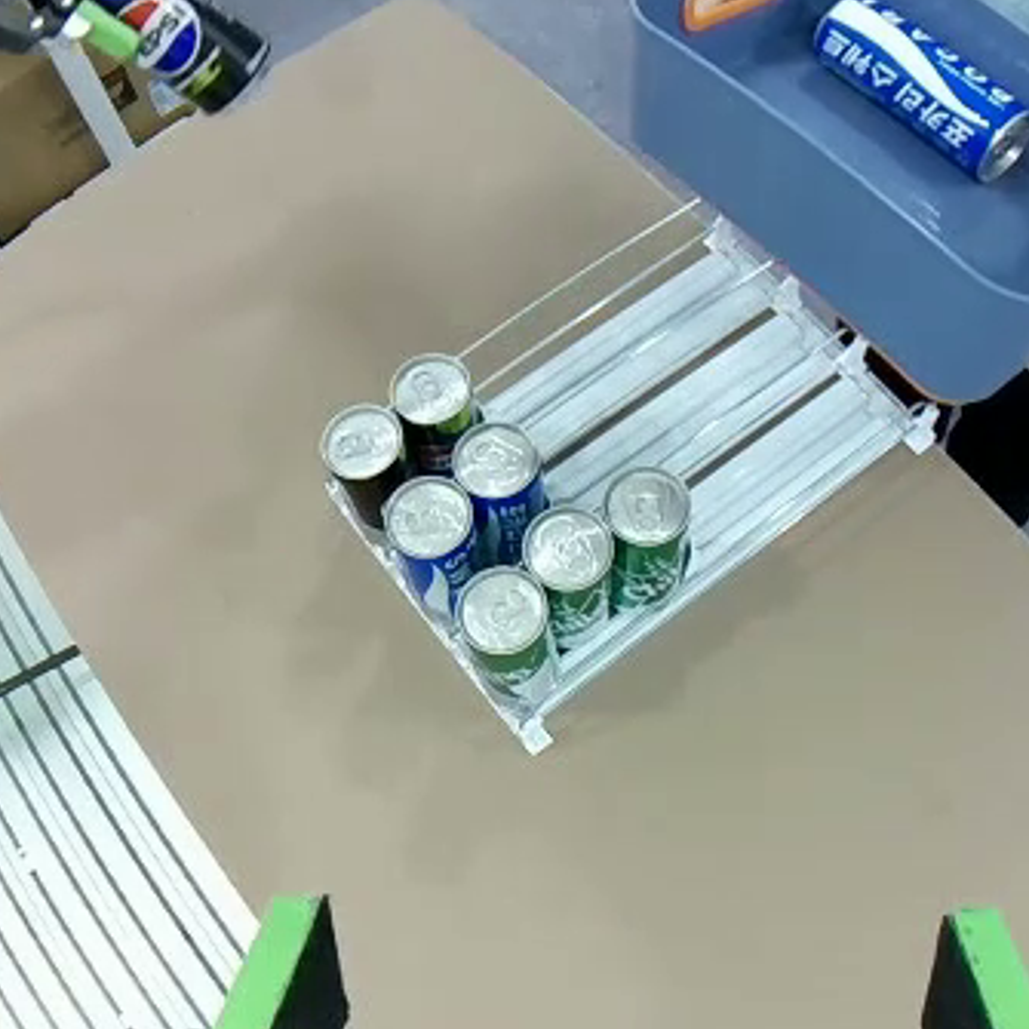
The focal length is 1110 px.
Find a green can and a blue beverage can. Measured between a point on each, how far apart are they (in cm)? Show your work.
Green can: pixel (505, 609), depth ≈ 61.7 cm
Blue beverage can: pixel (428, 517), depth ≈ 63.3 cm
Difference in the image plane ≈ 7.1 cm
Depth difference = 63.3 - 61.7 = 1.6 cm
Total distance = sqrt(difference in the image plane^2 + depth difference^2) = sqrt(7.1^2 + 1.6^2) = 7.3 cm
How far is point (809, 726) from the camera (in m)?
0.736
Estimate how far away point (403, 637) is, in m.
0.761
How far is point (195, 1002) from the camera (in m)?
0.809
